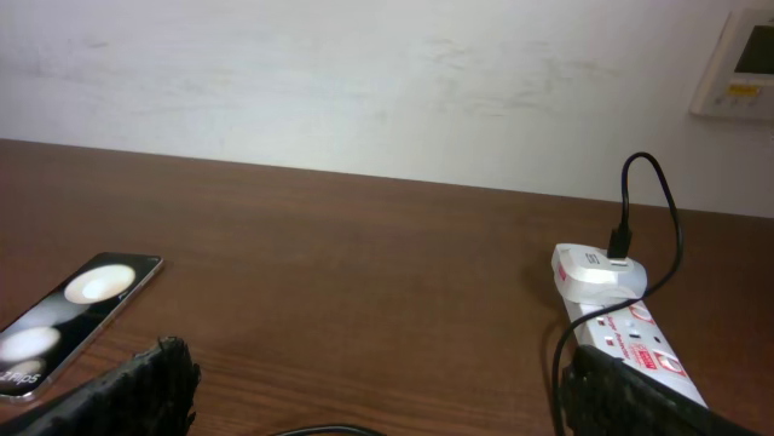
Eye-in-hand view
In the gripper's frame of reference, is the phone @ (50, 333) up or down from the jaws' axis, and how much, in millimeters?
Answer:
down by 144
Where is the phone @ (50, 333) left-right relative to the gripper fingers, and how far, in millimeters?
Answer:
left by 269
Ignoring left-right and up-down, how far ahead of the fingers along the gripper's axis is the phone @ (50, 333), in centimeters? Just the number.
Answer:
17.1
